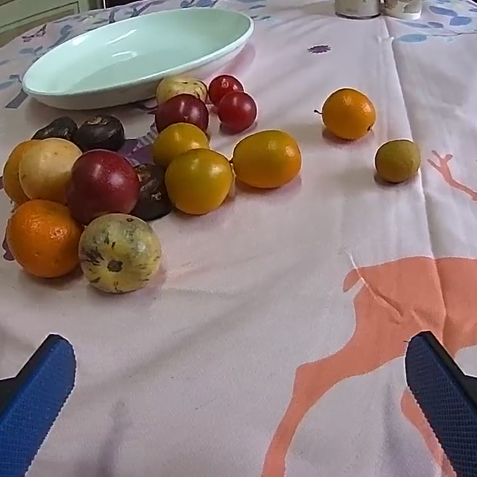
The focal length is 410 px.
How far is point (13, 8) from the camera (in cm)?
116.4
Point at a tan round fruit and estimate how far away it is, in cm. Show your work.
Position in the image: (119, 250)
Edges: (119, 213), (119, 292)
Apparent size = 292 - 213 = 79 px
Actual size ≈ 3.8 cm
Distance = focal length · actual size / apparent size = 410 · 3.8 / 79 = 19.7 cm
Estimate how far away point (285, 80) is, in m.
0.360
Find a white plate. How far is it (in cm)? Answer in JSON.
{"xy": [115, 64], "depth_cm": 43.8}
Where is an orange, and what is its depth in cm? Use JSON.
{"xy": [42, 228], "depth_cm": 19.5}
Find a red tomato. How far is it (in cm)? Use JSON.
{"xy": [238, 111], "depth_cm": 29.0}
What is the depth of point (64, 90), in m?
0.401
